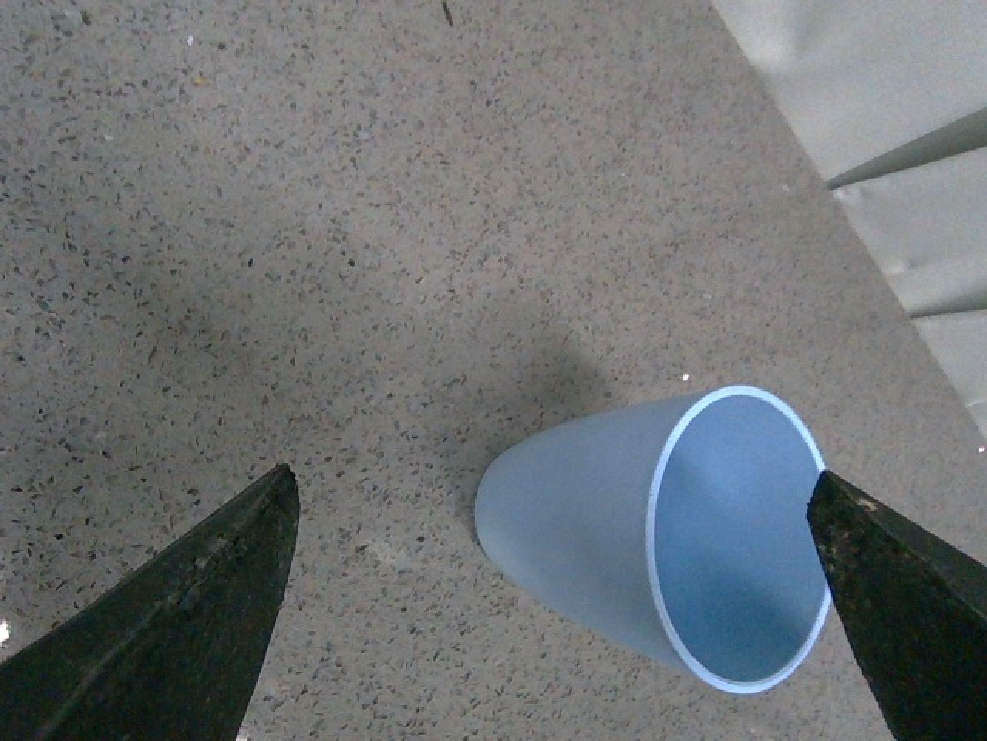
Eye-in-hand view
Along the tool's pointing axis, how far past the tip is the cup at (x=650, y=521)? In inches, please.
1.1 inches
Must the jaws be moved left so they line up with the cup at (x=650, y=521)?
No
